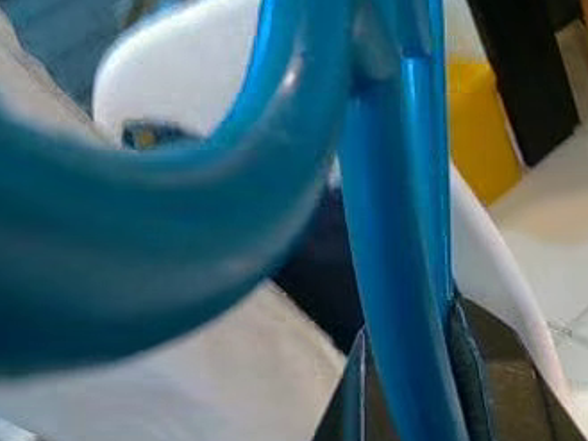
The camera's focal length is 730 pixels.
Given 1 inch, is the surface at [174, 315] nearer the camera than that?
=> No.
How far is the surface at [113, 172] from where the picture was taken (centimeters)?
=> The estimated depth of the surface at [113, 172] from the camera is 6.1 centimeters.
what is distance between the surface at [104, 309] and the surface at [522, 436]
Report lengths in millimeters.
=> The distance separating the surface at [104, 309] and the surface at [522, 436] is roughly 42 millimeters.
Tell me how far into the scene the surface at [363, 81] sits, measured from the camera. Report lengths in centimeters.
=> Measured from the camera, the surface at [363, 81] is 6.0 centimeters away.
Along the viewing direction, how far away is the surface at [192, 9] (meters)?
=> From the viewpoint of this photo, the surface at [192, 9] is 0.657 meters away.
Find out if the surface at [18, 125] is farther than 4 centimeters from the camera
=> Yes.
